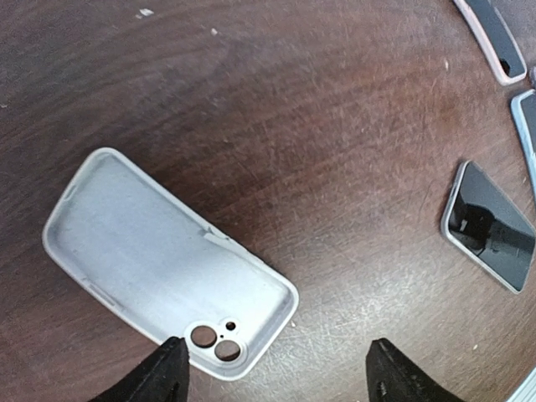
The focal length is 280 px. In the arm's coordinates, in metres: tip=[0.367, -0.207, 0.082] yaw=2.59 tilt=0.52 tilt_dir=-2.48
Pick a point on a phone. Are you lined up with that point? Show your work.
Phone: pixel (482, 222)
Spot straight below the gripper: (255, 305)
Gap right in the picture ≈ 0.190 m
Gap up in the picture ≈ 0.049 m
Picture right, in the arm's axes = (cos(yaw), sin(yaw)) = (cos(2.59), sin(2.59)) = (-0.852, 0.524)
Picture up, in the arm's axes = (-sin(yaw), cos(yaw)) = (-0.524, -0.852)
Move = gap right * picture right + gap up * picture up = 0.190 * (-0.852, 0.524) + 0.049 * (-0.524, -0.852) = (-0.188, 0.058) m
Goal = tip + move = (0.367, -0.207) + (-0.188, 0.058) = (0.179, -0.149) m
Length of the move = sqrt((-0.188)^2 + 0.058^2) = 0.197 m
Lined up (within 0.02 m)? 0.197 >= 0.02, so no
